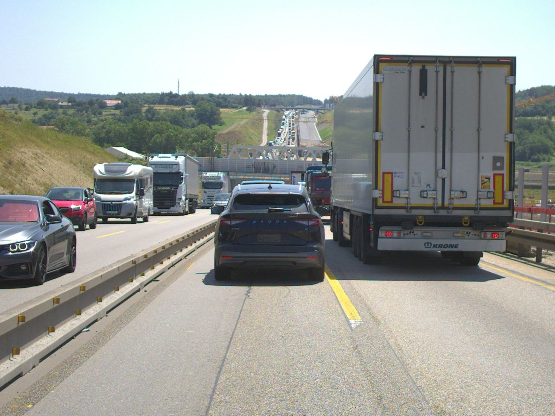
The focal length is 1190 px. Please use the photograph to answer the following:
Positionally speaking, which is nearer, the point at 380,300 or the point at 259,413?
the point at 259,413

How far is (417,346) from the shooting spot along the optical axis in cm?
1154

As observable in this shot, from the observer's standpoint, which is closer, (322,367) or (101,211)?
(322,367)

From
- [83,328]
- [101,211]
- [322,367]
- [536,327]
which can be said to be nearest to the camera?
[322,367]

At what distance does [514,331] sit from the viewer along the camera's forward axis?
1296cm

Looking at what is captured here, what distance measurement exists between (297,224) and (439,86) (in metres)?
4.43

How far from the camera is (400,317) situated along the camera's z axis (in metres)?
14.2

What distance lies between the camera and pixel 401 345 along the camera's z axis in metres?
11.5

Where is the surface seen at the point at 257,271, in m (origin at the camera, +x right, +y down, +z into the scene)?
(-0.31, 0.99, 18.60)

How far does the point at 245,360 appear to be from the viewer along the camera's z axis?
411 inches

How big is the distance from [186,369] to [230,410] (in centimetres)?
185

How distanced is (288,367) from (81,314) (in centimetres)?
304

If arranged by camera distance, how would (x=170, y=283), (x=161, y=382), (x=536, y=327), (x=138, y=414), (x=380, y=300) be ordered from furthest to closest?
1. (x=170, y=283)
2. (x=380, y=300)
3. (x=536, y=327)
4. (x=161, y=382)
5. (x=138, y=414)

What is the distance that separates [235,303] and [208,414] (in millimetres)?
7817

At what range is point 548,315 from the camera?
14.7 m

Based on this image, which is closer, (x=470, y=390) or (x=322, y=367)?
(x=470, y=390)

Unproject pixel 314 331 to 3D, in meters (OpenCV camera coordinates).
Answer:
(0.39, 1.32, 12.68)

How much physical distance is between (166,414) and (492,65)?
1422cm

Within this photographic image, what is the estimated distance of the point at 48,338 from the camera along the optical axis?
10584 mm

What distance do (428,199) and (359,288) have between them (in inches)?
140

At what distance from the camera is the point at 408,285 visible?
19.0m

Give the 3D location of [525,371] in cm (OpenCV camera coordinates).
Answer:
(211, 138, 1006)

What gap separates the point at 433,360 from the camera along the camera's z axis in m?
10.7
